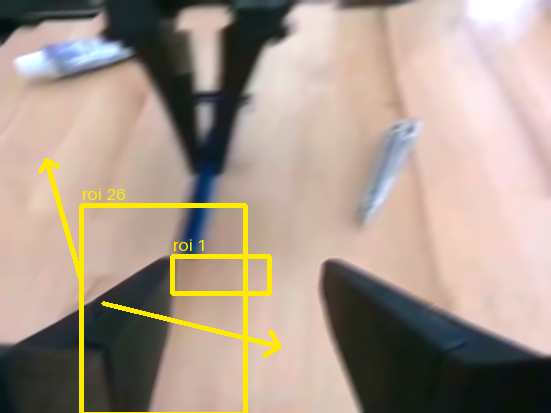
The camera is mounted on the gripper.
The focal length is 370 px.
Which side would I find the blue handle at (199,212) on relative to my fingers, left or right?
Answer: left
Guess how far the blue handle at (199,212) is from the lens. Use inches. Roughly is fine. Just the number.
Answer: 7
